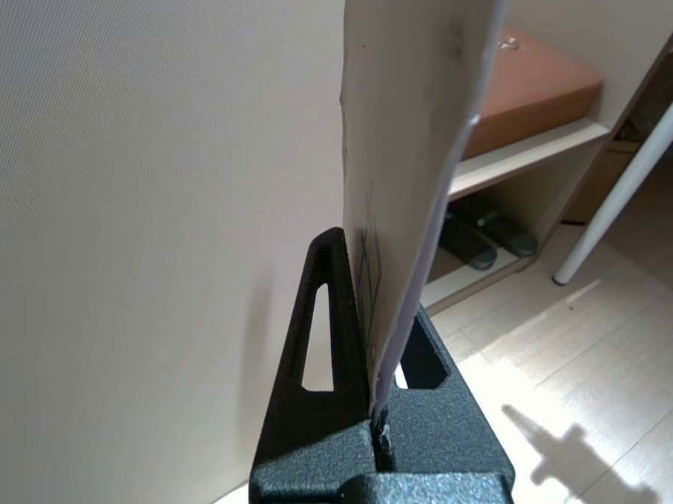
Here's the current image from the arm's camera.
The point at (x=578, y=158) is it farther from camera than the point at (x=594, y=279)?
No
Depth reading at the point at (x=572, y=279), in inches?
51.9 inches
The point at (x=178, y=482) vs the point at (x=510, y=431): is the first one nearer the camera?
Yes
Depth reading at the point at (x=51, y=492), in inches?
19.0 inches
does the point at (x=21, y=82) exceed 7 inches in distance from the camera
Yes
